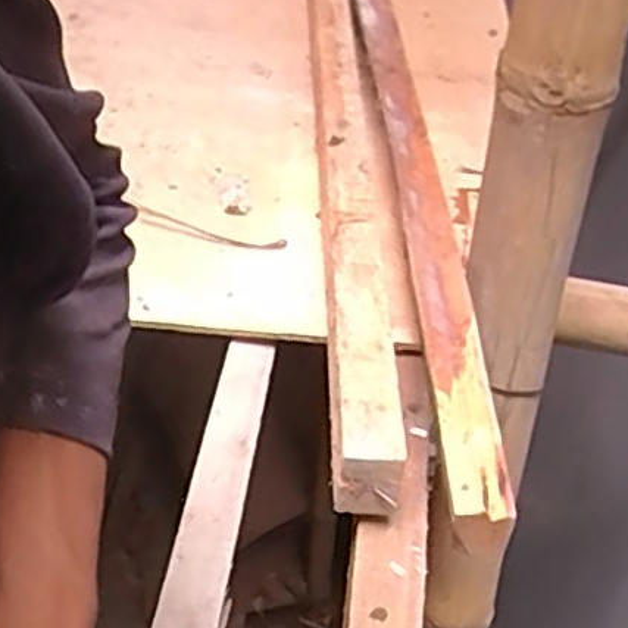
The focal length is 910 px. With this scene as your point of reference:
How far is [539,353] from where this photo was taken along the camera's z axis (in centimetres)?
66.8

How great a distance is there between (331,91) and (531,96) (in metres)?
0.305

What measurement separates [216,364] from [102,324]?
380 mm

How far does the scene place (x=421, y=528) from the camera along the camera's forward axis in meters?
0.560

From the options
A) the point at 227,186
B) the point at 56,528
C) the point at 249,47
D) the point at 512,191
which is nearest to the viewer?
the point at 56,528

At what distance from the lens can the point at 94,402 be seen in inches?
11.25

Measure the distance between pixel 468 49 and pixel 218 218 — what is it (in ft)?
1.427

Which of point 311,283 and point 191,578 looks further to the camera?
point 311,283

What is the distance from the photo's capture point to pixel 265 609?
2.803 m

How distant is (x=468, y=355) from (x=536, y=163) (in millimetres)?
127

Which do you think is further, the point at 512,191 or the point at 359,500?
the point at 512,191

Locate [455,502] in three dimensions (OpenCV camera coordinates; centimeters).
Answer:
(8.1, 10.9, 52.3)

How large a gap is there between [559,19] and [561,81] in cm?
3.5

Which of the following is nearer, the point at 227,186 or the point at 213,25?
the point at 227,186

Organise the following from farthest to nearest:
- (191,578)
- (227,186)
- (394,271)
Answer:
(227,186)
(394,271)
(191,578)

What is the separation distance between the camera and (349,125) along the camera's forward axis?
785mm

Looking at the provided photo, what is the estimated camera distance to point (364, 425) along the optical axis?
534mm

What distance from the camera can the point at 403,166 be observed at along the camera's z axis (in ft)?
2.476

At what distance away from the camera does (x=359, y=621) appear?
20.39 inches

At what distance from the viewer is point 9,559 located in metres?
0.247

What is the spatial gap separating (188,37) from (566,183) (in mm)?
564

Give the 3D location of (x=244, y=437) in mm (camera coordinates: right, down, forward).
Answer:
(-47, 83, 610)

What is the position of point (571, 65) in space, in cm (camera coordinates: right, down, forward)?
(15.0, -14.4, 53.8)
